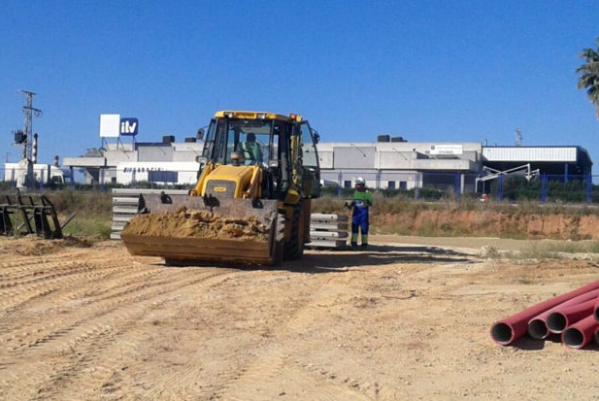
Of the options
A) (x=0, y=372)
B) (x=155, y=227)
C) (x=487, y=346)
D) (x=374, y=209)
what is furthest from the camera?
(x=374, y=209)

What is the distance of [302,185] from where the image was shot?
614 inches

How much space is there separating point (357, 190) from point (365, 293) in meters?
9.28

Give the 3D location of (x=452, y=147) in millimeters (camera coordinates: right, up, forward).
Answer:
(12259, 4271, 59449)

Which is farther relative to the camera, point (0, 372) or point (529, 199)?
point (529, 199)

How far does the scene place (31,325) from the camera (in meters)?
7.88

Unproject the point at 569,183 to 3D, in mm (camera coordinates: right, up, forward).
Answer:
(12715, 826, 35135)

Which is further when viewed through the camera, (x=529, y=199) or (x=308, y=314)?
(x=529, y=199)

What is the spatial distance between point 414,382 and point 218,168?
8.97 metres

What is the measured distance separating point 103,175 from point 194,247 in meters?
31.3

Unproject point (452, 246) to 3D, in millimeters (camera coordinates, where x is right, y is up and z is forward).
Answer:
(4858, -1444, 23616)

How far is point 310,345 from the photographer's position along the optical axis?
740cm

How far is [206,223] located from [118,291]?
2.88m

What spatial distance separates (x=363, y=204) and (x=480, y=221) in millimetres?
13195

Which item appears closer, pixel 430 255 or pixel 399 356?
pixel 399 356

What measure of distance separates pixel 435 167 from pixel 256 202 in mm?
44462

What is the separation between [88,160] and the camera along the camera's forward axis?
58708 millimetres

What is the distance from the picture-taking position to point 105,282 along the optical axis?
11359mm

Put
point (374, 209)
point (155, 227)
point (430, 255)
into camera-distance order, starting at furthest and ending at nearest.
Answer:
point (374, 209)
point (430, 255)
point (155, 227)

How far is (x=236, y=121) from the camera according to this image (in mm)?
15148

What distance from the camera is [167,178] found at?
46.5m

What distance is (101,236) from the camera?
815 inches

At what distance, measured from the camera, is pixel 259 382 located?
6.00 metres
